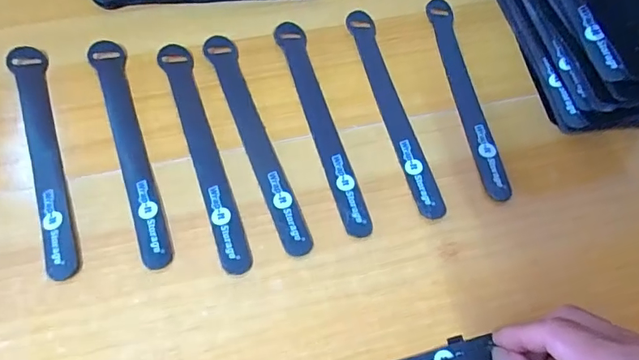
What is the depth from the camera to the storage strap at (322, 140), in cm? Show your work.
Opposite edges: (284, 22), (363, 237)
Actual span parallel to the image plane: about 17.7 cm
Span in pixels = sqrt((363 - 284)^2 + (237 - 22)^2) = 229 px
Focal length: about 480 px
Depth = focal length * actual span / span in pixels = 480 * 17.7 / 229 = 37.1 cm
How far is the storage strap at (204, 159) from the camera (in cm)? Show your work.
Opposite edges: (169, 44), (242, 274)
Actual span parallel to the image plane: about 17.8 cm
Span in pixels = sqrt((242 - 169)^2 + (274 - 44)^2) = 241 px
Depth = focal length * actual span / span in pixels = 480 * 17.8 / 241 = 35.5 cm
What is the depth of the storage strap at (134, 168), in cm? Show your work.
Opposite edges: (103, 40), (163, 268)
Actual span parallel to the image plane: about 17.3 cm
Span in pixels = sqrt((163 - 103)^2 + (268 - 40)^2) = 236 px
Depth = focal length * actual span / span in pixels = 480 * 17.3 / 236 = 35.2 cm
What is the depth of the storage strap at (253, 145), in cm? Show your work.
Opposite edges: (214, 36), (303, 255)
Actual span parallel to the image plane: about 17.8 cm
Span in pixels = sqrt((303 - 214)^2 + (255 - 36)^2) = 236 px
Depth = focal length * actual span / span in pixels = 480 * 17.8 / 236 = 36.2 cm
